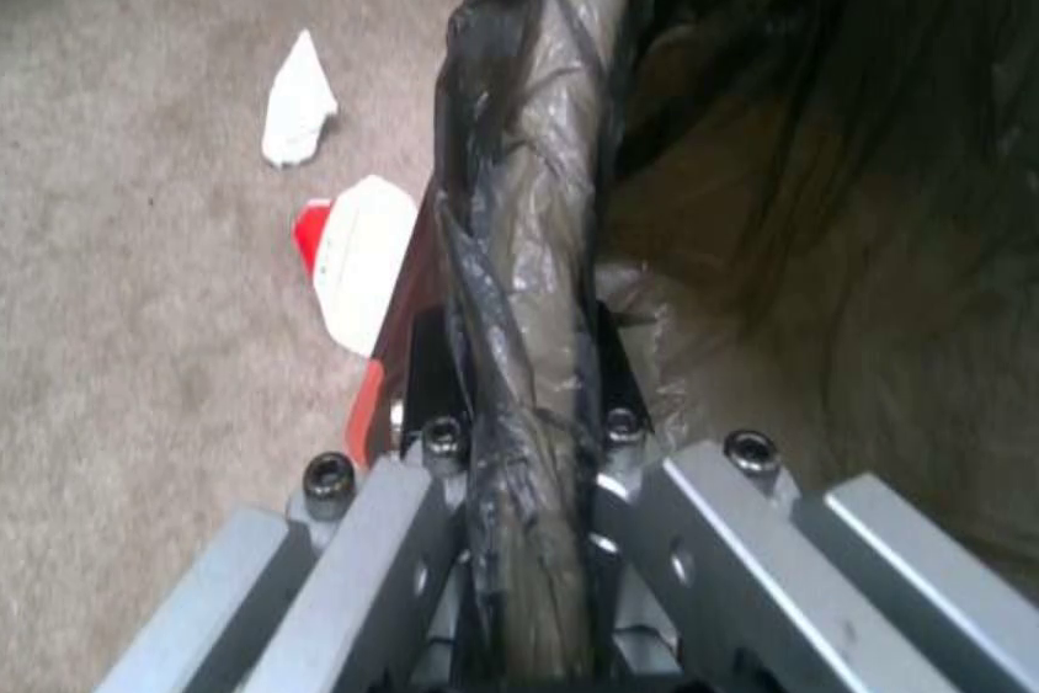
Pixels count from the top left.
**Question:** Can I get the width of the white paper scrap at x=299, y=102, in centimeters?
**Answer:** About 6.5 centimeters across.

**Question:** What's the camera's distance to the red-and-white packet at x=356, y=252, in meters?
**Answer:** Depth: 0.496 meters.

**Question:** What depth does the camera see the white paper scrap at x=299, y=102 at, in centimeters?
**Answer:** The white paper scrap at x=299, y=102 sits about 61.8 centimeters away.

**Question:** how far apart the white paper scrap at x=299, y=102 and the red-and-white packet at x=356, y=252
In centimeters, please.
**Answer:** ~18.6 centimeters

